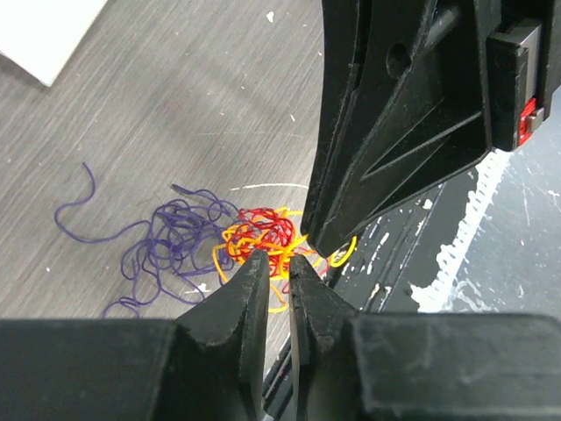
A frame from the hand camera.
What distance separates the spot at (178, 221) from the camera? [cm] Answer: 34.7 centimeters
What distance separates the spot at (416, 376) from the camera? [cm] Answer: 3.1 centimeters
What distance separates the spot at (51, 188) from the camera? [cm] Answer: 31.9 centimeters
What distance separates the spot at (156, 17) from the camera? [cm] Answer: 35.4 centimeters
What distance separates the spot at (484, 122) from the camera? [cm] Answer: 13.7 centimeters
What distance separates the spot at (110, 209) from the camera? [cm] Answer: 33.2 centimeters
